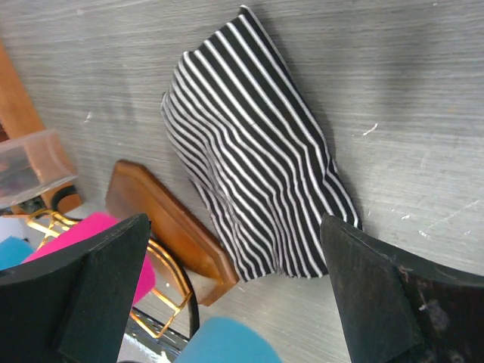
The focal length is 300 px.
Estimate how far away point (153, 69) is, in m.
0.293
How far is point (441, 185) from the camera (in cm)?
20.1
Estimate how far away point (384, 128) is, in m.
0.205
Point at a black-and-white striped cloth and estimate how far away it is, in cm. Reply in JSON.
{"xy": [257, 189], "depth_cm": 25.9}
